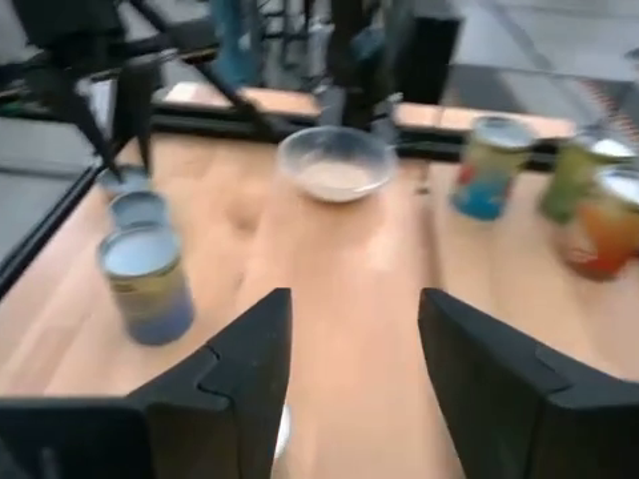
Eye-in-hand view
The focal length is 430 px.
Need to know the nearer one: the surface at [32, 281] or the surface at [313, 433].
the surface at [313, 433]
Distance of the surface at [392, 433] from the lens? Report lengths in cm.
35 cm
From the camera's point of view, is the surface at [197, 39] more than 10 cm away? True or false?
true
How far is the surface at [48, 367] from where the picture was taken? Report lengths in cm.
38 cm
Depth of the surface at [163, 39] from the viewer? Report lengths in cm.
31 cm
Quick one: depth of the surface at [171, 301]? Report lengths in cm.
37 cm
Checking: how far is the surface at [48, 367] from the surface at [32, 281]? Report lengths in cm.
12 cm
